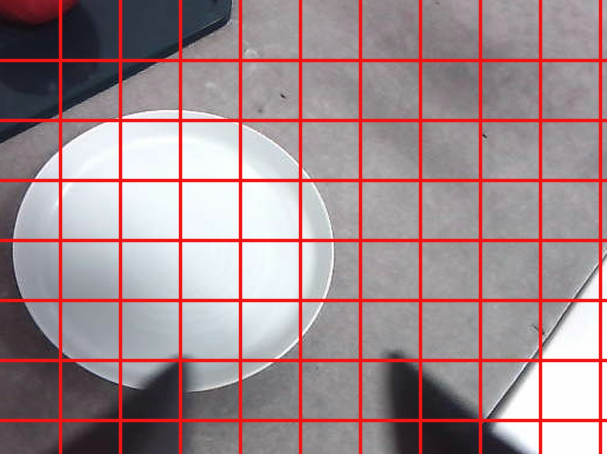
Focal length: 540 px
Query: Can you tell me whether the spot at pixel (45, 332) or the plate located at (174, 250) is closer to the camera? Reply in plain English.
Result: That would be the spot at pixel (45, 332).
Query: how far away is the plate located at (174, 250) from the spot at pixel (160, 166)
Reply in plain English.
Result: That's roughly 6.2 cm.
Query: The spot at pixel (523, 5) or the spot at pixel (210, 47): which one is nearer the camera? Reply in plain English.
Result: Should be the spot at pixel (210, 47).
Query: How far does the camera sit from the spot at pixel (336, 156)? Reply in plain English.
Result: The depth is 40.0 cm.
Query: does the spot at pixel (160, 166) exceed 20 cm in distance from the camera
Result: yes
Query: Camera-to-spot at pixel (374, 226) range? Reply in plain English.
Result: 37.9 cm or so.
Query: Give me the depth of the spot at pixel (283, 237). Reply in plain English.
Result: About 35.4 cm from the camera.
